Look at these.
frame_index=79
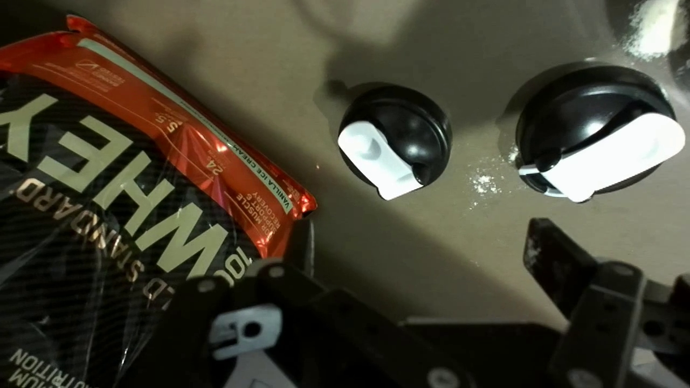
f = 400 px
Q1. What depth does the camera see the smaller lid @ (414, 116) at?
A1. 30.1cm

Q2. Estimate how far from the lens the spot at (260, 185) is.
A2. 36.9cm

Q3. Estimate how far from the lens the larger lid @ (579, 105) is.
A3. 25.8cm

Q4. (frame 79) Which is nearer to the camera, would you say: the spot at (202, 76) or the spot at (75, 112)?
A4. the spot at (75, 112)

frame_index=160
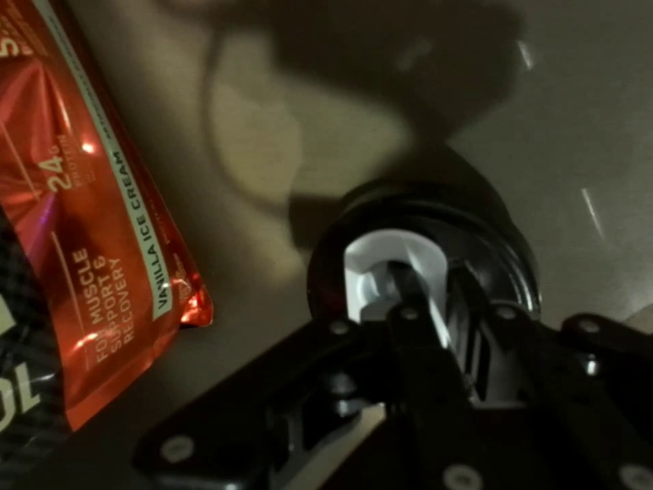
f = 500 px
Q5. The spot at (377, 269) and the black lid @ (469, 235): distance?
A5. 3.3cm

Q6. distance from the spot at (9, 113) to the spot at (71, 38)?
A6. 6.2cm

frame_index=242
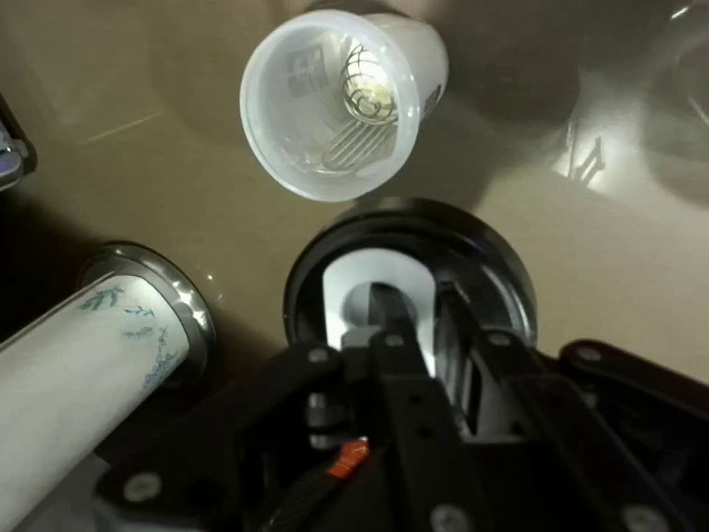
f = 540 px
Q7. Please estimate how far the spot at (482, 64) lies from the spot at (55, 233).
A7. 49.3cm

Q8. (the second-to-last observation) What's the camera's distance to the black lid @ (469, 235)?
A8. 17.0cm

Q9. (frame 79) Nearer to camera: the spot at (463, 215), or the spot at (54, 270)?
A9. the spot at (54, 270)

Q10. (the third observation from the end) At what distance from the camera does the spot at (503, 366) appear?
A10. 8.3cm

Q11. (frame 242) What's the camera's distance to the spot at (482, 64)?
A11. 35.2cm

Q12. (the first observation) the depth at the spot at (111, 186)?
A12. 27.9cm

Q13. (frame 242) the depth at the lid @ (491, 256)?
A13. 17.1cm

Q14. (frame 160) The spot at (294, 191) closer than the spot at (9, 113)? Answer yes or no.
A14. no

